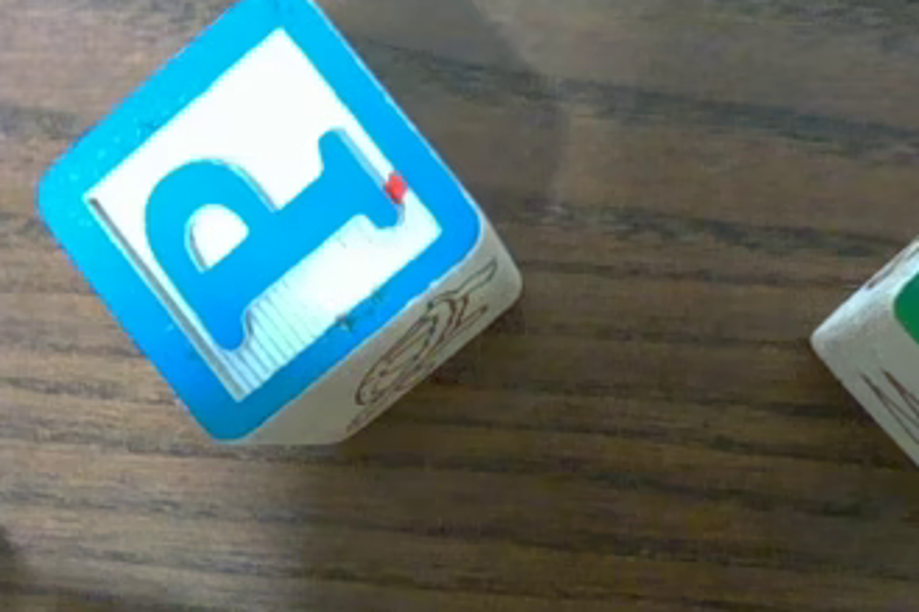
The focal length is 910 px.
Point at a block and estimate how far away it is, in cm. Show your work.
Location: (266, 224)
Edges: (139, 343), (410, 126)
Apparent size = √((410 − 139)² + (343 − 126)²) = 347 px
Actual size ≈ 2.9 cm
Distance from the camera = focal length × actual size / apparent size = 910 × 2.9 / 347 = 7.6 cm
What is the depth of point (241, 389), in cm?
7.6
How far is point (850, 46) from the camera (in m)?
0.102
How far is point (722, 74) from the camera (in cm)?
10.3
